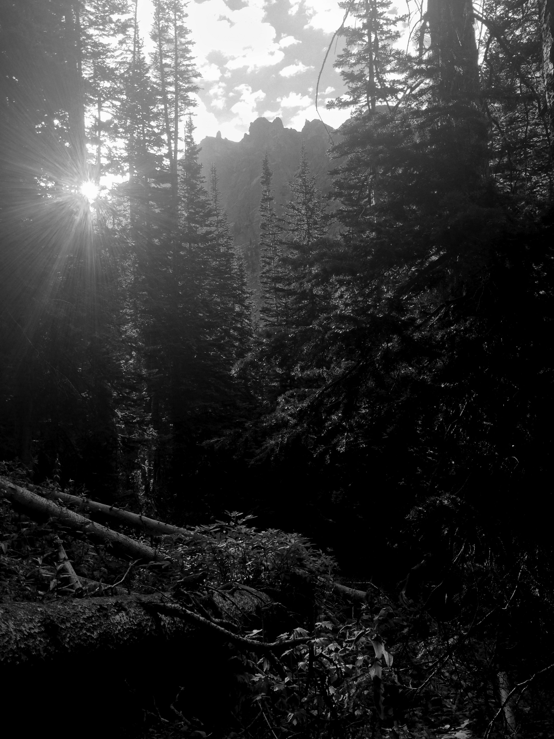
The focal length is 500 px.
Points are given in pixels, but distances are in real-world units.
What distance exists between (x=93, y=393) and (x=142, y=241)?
478 inches

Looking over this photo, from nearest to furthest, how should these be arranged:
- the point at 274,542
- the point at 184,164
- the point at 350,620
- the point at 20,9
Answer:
the point at 350,620
the point at 274,542
the point at 20,9
the point at 184,164

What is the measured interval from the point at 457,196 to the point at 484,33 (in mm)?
2266

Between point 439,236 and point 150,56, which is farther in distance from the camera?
point 150,56

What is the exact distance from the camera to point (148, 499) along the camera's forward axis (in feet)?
48.0

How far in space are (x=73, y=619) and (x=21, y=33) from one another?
13.1 meters

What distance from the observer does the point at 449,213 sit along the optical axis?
5.00m

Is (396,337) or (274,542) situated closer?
(396,337)

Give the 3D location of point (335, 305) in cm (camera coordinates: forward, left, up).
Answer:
(586, -68, 75)

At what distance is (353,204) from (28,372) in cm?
841

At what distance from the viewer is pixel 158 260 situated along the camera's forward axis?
69.8 ft

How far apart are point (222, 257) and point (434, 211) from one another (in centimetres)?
2149

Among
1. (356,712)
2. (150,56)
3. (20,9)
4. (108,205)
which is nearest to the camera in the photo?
(356,712)

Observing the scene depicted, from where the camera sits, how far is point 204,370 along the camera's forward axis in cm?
1919

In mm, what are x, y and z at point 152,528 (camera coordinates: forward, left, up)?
(8445, 2095, -2664)

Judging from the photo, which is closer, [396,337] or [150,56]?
[396,337]

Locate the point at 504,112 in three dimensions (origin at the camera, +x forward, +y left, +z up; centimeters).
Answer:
(684, -310, 350)

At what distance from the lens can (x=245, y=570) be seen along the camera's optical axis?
6.06 meters

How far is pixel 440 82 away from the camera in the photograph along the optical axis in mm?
6137

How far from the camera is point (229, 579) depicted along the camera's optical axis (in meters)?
5.84

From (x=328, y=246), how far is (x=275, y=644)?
4887mm

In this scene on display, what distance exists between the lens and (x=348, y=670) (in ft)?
11.6

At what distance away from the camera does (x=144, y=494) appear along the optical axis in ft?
50.8
